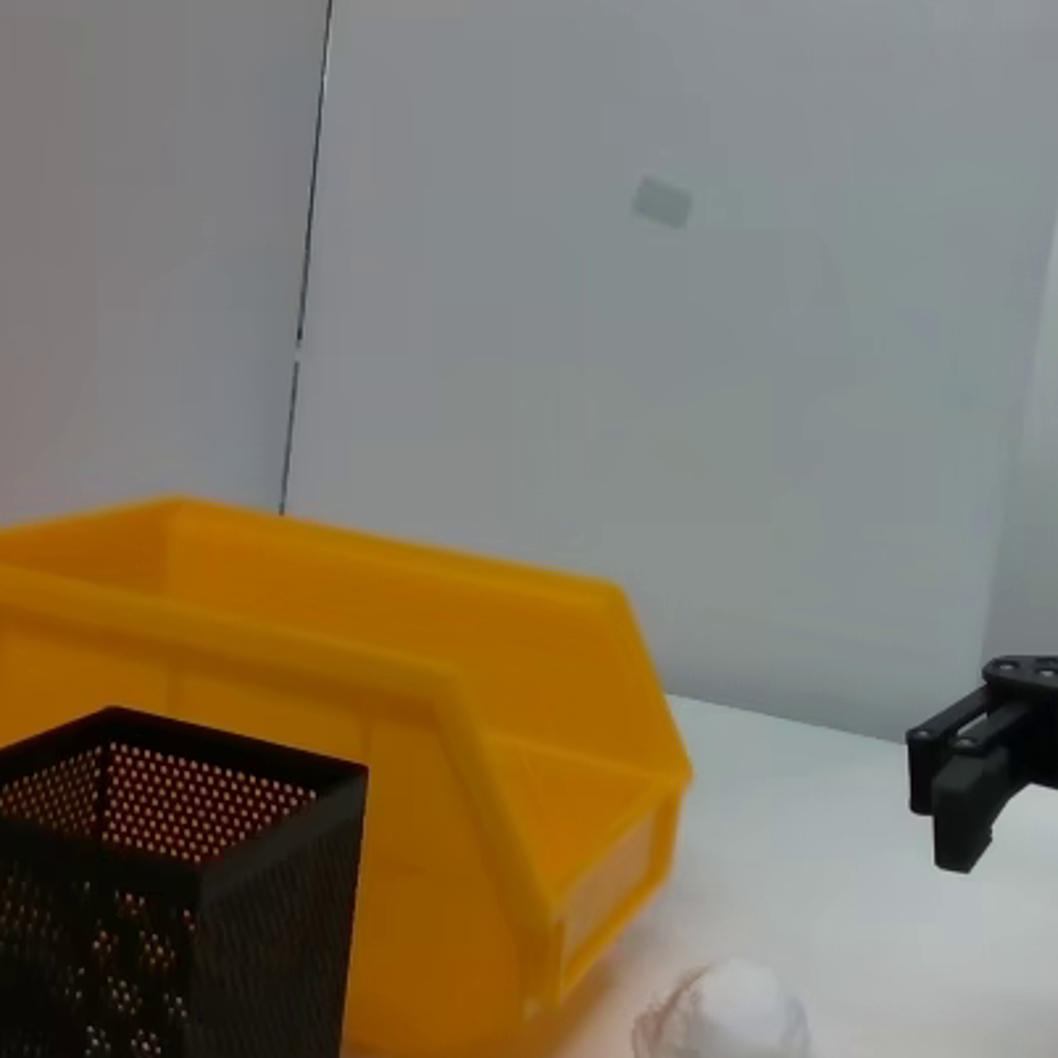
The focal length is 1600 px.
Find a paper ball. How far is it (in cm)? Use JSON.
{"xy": [727, 1043], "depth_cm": 43.1}
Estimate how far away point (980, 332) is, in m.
0.85
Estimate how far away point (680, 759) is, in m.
0.55
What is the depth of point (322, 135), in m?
0.91
